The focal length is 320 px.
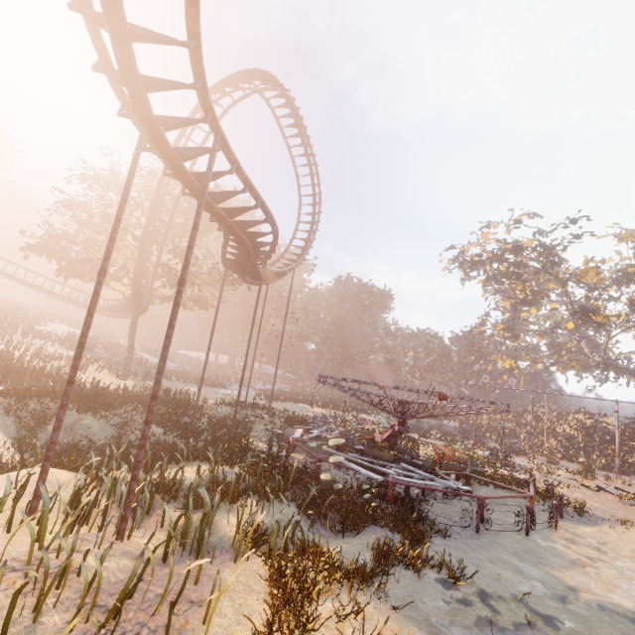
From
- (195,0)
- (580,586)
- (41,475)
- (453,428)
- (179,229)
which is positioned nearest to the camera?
(195,0)

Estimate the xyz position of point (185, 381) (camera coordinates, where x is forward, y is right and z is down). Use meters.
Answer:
(35.97, -15.01, 7.25)

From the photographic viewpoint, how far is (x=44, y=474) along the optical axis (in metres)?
6.82

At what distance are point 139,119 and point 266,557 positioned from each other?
1005 centimetres

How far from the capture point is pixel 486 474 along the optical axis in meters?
18.1

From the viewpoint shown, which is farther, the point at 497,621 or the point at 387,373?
the point at 387,373

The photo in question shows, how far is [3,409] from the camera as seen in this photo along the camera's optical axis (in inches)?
479

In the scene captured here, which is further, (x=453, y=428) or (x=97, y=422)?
(x=453, y=428)

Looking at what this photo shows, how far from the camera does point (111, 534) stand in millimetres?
6652

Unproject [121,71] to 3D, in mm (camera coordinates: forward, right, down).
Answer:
(6129, -3783, -4740)

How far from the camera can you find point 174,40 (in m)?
6.05

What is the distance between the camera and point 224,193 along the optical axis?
32.1 ft

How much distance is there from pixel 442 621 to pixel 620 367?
42.3 m

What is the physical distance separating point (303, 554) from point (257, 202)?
32.5 ft

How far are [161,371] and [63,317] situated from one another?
55868 mm

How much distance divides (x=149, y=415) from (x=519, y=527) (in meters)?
12.9

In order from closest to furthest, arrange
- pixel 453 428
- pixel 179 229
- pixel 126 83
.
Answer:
pixel 126 83 < pixel 179 229 < pixel 453 428

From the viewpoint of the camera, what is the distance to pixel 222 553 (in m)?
7.04

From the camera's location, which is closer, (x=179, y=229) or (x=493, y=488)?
(x=493, y=488)

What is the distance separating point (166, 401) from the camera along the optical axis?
18500 mm

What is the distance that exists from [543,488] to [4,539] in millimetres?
21039

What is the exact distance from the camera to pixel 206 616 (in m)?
5.08

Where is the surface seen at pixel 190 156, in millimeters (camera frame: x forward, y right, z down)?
(8125, -3237, -4126)
